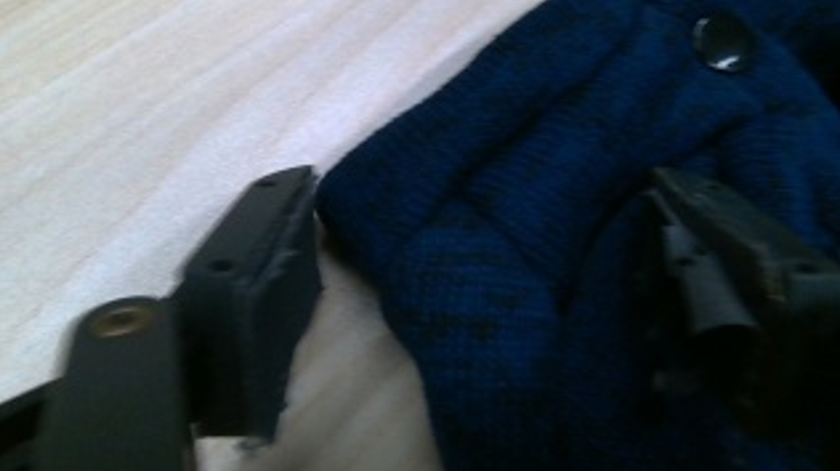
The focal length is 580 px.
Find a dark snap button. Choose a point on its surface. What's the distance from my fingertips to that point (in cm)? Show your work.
Where the fingertips would meet: pixel (480, 219), depth ≈ 11.4 cm
Dark snap button: pixel (721, 41), depth ≈ 10.0 cm
Forward = object depth - fingertip depth = 10.0 - 11.4 = -1.4 cm
Right of the fingertips ≈ 4.1 cm
Down from the fingertips ≈ -3.2 cm
Total distance = √(forward² + right² + down²) = √((-1.4)² + 4.1² + (-3.2)²) = 5.4 cm
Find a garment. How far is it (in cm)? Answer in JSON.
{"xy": [559, 192], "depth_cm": 8.7}
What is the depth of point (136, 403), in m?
0.053
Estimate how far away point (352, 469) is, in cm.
9.9
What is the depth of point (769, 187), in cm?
9.0
